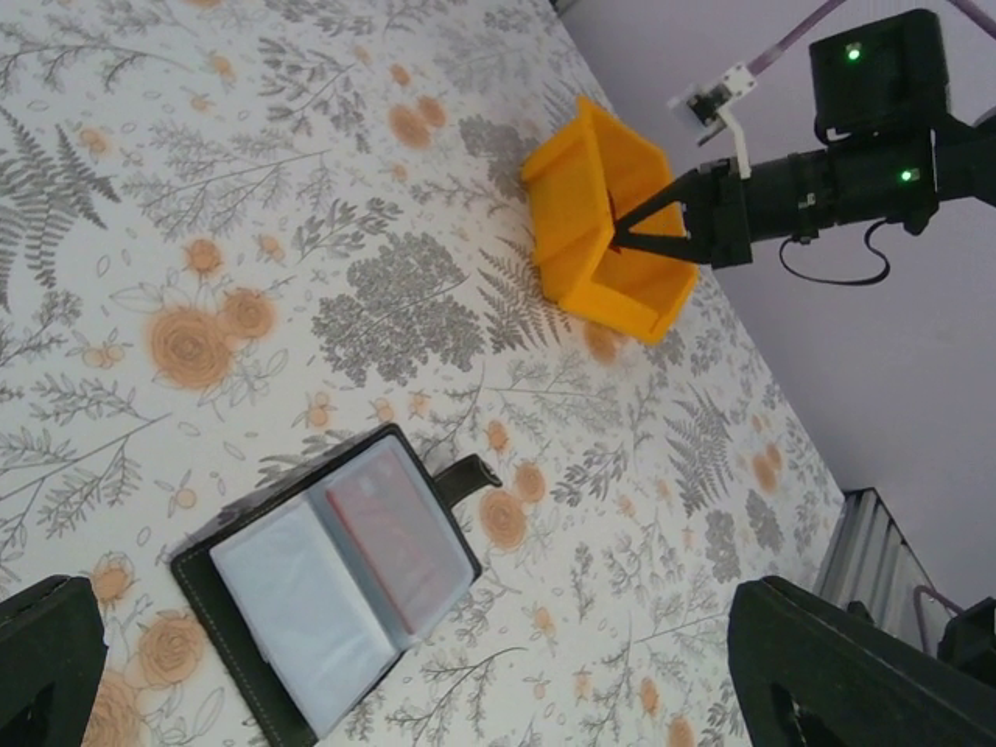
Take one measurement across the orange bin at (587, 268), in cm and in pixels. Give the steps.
Actual span ≈ 17.8 cm
Edge pixels: (524, 166), (692, 287)
Apparent span = √((692 - 524)² + (287 - 166)²) = 207 px
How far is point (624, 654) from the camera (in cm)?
45.2
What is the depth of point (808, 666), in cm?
7.6
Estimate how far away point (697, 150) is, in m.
0.813
